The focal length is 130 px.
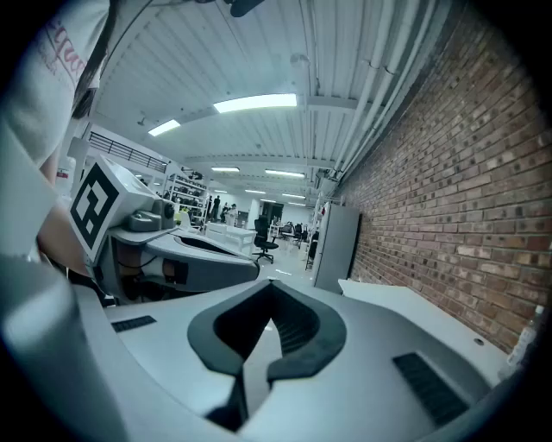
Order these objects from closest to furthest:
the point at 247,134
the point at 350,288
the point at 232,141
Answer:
the point at 350,288 < the point at 247,134 < the point at 232,141

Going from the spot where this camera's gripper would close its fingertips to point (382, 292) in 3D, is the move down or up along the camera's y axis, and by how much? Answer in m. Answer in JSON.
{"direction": "down", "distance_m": 0.444}

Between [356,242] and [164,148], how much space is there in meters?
6.18

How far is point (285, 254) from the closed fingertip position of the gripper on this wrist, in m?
4.32

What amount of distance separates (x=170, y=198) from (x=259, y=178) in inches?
125.43

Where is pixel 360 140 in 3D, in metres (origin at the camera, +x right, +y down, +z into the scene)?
(1.328, -1.193, 1.618)

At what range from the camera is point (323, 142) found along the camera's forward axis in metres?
2.52

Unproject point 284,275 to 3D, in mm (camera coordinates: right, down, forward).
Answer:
(192, 1187, 2520)

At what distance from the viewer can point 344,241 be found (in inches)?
76.73

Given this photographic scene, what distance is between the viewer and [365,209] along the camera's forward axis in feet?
6.02

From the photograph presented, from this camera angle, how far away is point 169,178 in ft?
12.38

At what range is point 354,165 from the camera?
2.56 metres

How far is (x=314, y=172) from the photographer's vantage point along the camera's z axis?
13.069ft

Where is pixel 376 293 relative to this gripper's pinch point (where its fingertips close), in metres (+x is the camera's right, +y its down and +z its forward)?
(0.649, 0.429, 0.522)

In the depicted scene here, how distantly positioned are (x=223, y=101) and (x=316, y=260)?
288.9cm

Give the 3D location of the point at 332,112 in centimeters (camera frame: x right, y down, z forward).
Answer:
(94.6, -172.1, 169.0)

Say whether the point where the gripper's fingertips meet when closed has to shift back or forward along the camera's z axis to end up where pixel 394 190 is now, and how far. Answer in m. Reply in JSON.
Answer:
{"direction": "forward", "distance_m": 0.995}

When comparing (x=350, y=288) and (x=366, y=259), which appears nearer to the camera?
(x=350, y=288)

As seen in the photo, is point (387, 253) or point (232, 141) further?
point (232, 141)

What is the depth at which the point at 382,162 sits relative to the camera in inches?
54.05

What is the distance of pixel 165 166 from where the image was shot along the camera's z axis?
3900 mm

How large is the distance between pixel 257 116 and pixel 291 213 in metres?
3.41

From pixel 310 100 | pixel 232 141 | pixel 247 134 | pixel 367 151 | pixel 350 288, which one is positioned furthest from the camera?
pixel 232 141

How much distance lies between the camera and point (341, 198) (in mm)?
3304

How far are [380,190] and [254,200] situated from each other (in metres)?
3.99

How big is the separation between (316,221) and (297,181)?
1619 mm

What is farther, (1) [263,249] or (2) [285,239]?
(2) [285,239]
